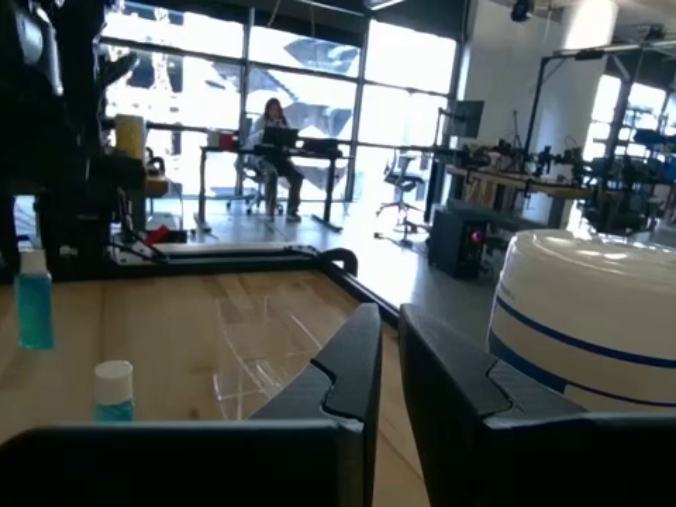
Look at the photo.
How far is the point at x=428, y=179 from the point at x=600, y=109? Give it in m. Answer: 2.173 metres
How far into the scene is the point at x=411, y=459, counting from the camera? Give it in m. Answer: 0.378 metres
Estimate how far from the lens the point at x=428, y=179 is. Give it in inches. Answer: 184.4 inches
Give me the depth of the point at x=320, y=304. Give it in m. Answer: 0.680 metres
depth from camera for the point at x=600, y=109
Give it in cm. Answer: 494.7 centimetres
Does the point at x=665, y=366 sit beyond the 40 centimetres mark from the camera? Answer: No
